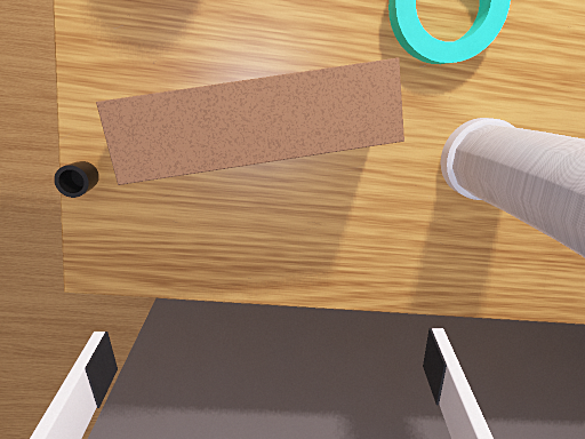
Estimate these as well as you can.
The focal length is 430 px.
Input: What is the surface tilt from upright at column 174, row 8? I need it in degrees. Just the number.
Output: 90
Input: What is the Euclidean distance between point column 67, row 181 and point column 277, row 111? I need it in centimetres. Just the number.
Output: 24.2
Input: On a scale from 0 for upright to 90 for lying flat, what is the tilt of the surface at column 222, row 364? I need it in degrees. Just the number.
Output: 0
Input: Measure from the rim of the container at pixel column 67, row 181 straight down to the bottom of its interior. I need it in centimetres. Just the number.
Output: 2.8
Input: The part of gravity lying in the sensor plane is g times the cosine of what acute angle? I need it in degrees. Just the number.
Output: 73
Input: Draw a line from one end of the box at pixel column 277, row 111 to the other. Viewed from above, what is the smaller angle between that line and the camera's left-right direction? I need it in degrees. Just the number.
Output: 8
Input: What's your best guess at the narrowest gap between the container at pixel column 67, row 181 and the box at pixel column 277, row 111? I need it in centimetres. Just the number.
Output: 5.0
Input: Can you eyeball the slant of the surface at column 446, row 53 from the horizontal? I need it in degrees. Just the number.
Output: 0
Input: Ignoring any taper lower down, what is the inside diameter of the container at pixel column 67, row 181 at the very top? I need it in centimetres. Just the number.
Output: 2.4
